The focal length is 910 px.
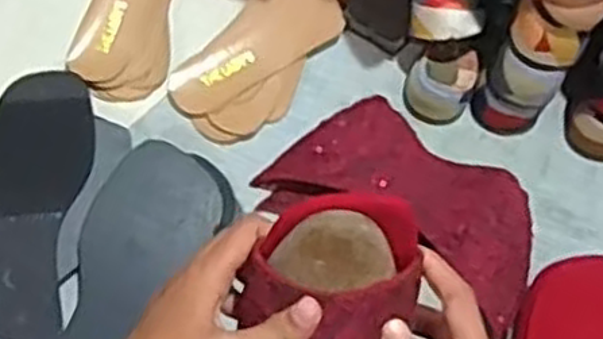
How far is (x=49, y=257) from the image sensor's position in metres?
0.651

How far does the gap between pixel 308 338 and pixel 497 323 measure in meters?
0.249

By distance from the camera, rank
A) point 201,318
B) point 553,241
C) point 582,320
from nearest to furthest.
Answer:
point 201,318 < point 582,320 < point 553,241

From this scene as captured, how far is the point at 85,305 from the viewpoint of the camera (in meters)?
0.649

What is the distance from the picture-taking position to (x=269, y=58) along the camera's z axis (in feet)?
2.367

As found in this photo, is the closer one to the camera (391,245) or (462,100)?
(391,245)

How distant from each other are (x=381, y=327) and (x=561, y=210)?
0.308 m

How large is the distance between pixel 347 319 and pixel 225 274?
0.064 meters

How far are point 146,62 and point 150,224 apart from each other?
0.429 ft

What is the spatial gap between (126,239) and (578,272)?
1.056ft

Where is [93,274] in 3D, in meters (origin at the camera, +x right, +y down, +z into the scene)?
(-0.151, 0.076, 0.655)

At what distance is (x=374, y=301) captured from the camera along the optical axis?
0.452m

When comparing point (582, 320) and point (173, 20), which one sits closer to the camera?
point (582, 320)

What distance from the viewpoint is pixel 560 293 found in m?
0.651

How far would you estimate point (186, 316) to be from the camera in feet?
1.446

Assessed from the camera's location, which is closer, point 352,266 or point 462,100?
point 352,266

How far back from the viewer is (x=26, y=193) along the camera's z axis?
2.174ft

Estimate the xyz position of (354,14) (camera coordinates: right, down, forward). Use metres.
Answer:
(0.042, -0.123, 0.727)

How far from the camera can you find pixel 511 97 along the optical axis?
69.1 centimetres

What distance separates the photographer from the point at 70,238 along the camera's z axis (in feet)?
2.157

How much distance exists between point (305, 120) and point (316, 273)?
0.965 ft

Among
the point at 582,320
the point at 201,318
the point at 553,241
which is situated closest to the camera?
the point at 201,318

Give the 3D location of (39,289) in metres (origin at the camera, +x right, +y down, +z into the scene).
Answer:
(-0.187, 0.086, 0.643)
